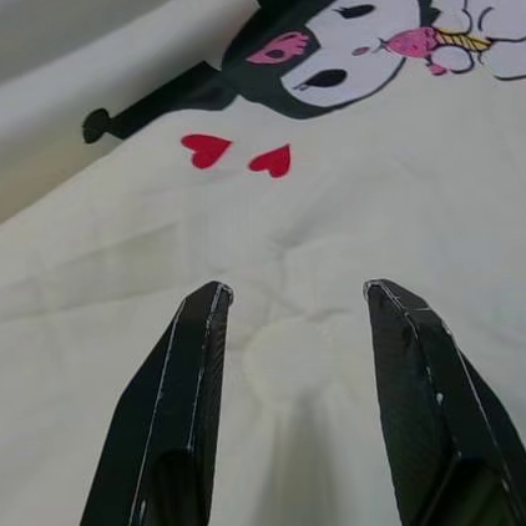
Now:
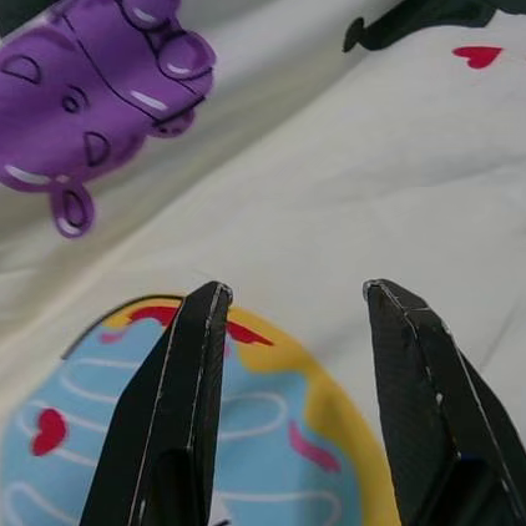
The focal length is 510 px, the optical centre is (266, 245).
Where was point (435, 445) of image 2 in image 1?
on the gripper
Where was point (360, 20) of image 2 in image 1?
[102, 111]
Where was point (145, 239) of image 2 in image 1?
out of view
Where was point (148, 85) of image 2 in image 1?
out of view
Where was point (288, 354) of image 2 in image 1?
out of view
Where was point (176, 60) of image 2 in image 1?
out of view
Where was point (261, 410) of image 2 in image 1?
out of view
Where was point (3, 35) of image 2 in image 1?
out of view
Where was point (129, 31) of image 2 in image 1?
out of view
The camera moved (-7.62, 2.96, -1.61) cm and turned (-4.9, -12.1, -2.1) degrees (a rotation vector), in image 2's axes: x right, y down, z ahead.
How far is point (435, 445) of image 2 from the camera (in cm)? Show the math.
Match in image 1: it moves with the camera, so can't triangulate
Depth by eye ~ 7.0 cm
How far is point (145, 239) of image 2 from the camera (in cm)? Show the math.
Match in image 1: out of view, so can't triangulate
Depth by eye ~ 20.4 cm
